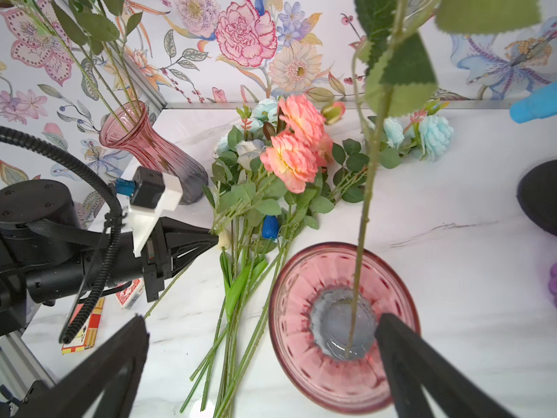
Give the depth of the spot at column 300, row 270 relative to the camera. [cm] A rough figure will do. 19
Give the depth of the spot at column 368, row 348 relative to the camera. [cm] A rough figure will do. 19
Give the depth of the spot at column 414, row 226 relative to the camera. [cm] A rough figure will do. 38
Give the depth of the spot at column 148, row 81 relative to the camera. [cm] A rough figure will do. 74
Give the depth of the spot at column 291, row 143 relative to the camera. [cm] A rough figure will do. 26
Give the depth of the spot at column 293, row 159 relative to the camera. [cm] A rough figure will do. 26
